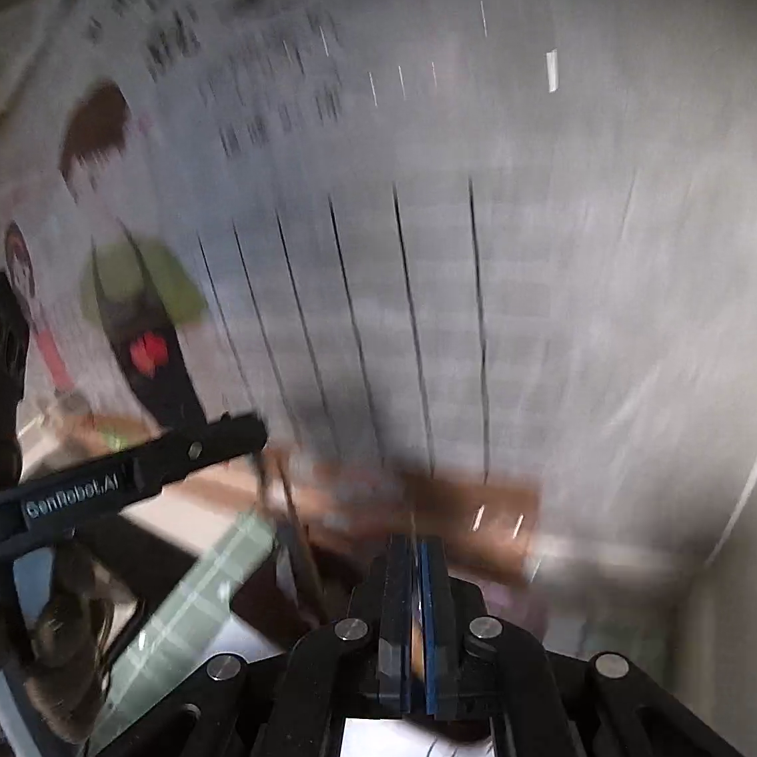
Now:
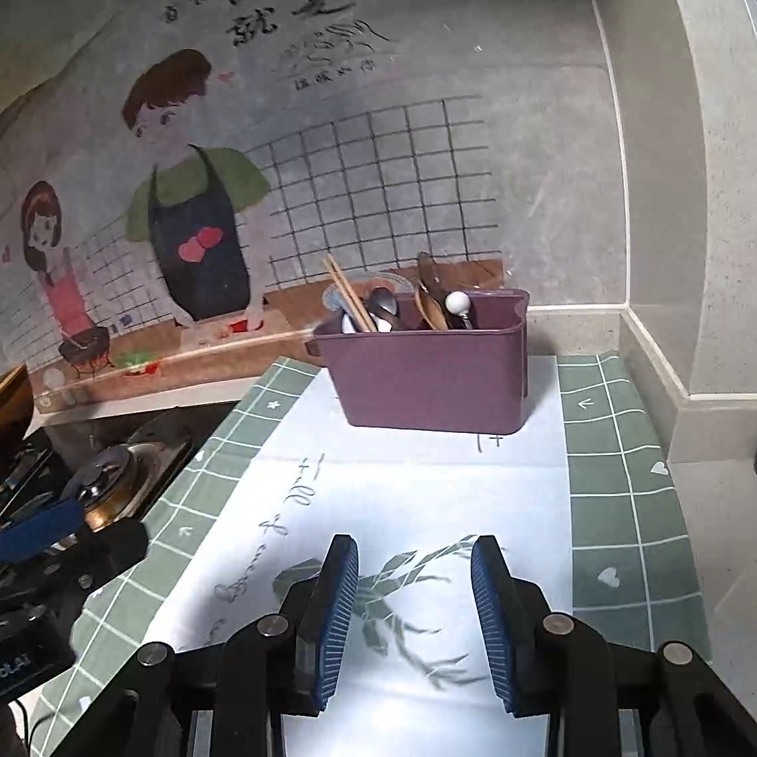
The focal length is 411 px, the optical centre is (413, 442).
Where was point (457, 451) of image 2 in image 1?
out of view
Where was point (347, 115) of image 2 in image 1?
[300, 205]
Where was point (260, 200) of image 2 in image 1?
[198, 316]
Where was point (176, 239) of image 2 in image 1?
[125, 336]
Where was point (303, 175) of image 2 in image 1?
[245, 299]
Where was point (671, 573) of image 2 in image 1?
out of view
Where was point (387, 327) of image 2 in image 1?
hidden
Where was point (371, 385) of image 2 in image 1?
hidden
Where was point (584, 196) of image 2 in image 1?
[704, 416]
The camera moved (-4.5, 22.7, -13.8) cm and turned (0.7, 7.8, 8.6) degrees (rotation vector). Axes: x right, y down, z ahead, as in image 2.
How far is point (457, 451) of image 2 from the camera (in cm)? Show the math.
Match in image 1: out of view, so can't triangulate
Depth by eye ≈ 35.7 cm
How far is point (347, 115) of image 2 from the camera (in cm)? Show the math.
Match in image 1: (300, 205)
Lens distortion: too large to triangulate
Depth by eye ≈ 33.6 cm
